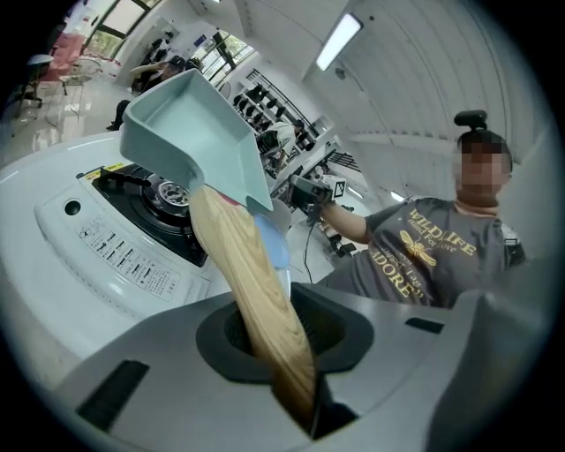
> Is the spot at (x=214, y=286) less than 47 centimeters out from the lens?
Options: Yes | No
Yes
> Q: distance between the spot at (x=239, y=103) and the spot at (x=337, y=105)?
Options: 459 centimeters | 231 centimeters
231 centimeters
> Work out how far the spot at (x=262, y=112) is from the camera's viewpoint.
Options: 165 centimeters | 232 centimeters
232 centimeters
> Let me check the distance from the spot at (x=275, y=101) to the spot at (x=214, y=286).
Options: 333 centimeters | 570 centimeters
333 centimeters
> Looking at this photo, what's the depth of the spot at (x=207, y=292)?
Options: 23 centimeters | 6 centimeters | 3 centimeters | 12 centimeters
23 centimeters
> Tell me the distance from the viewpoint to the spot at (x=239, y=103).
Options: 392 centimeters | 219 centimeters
219 centimeters
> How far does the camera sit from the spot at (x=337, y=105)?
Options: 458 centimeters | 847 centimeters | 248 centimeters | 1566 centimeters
248 centimeters
